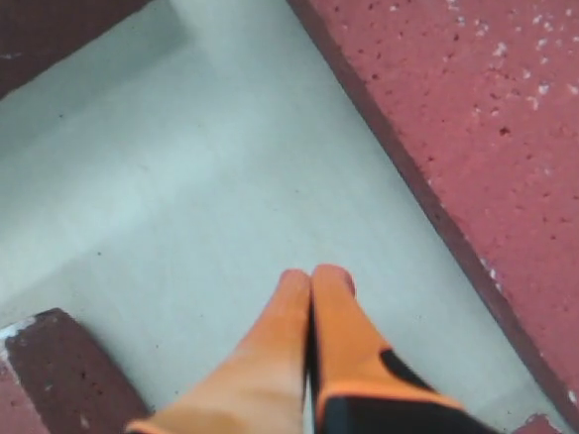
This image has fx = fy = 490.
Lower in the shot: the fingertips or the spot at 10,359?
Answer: the spot at 10,359
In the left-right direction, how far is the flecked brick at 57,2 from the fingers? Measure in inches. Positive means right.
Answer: -3.3
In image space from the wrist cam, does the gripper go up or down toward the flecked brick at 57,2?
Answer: up
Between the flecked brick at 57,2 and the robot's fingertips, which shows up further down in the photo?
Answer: the robot's fingertips
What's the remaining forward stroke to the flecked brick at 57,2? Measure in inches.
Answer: 2.7
